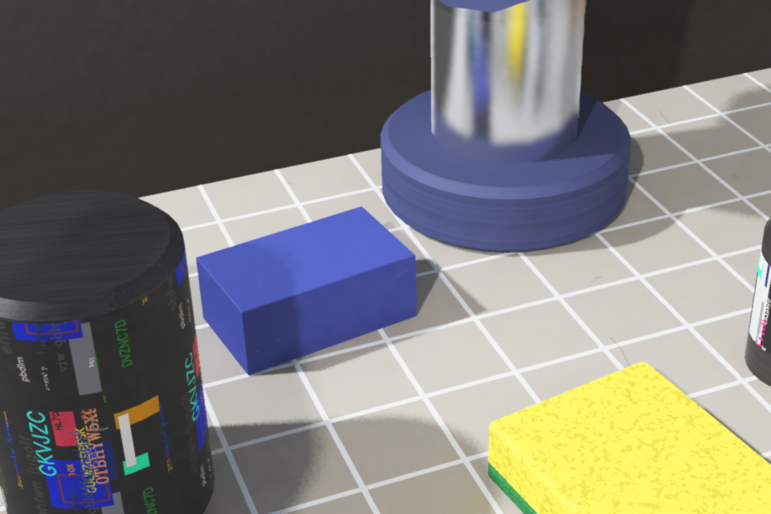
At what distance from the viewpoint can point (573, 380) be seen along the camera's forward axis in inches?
20.93

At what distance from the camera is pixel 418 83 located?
80.9 cm

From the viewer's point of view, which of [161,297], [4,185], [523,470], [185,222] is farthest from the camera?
[4,185]

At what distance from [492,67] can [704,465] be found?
21.4cm

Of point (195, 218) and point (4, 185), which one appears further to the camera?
point (4, 185)

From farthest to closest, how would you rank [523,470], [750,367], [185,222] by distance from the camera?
[185,222]
[750,367]
[523,470]

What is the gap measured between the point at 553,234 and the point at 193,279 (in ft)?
0.541

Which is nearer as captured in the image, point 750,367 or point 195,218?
point 750,367

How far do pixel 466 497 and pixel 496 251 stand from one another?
0.162 meters

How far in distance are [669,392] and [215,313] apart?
190 mm

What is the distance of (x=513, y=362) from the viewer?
0.542 meters

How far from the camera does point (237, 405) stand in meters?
0.524

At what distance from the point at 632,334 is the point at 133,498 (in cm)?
22.7

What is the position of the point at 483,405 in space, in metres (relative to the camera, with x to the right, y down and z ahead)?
(0.038, 0.058, 0.520)

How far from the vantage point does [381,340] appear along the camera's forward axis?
55.7 centimetres

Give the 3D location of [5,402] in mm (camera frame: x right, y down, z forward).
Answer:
(-119, 46, 416)

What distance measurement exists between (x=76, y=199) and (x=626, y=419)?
20.6cm

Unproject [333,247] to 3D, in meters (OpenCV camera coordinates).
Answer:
(-0.022, -0.004, 0.559)

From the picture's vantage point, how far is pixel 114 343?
0.403m

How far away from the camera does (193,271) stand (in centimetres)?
60.4

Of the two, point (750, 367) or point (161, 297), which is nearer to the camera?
point (161, 297)

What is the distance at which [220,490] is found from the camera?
1.585 feet

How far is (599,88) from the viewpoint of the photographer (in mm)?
861
